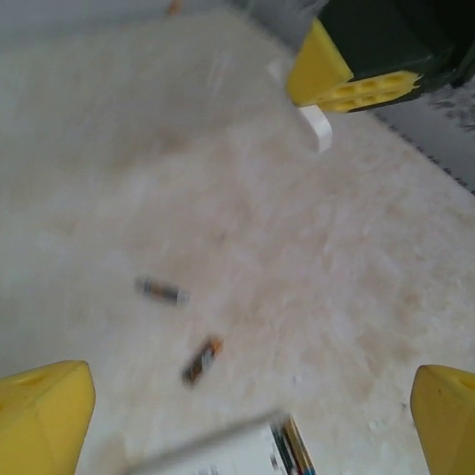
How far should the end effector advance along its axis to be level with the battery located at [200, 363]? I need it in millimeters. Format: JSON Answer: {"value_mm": 160}
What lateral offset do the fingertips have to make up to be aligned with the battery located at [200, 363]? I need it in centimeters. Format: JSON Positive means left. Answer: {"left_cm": 4.0}
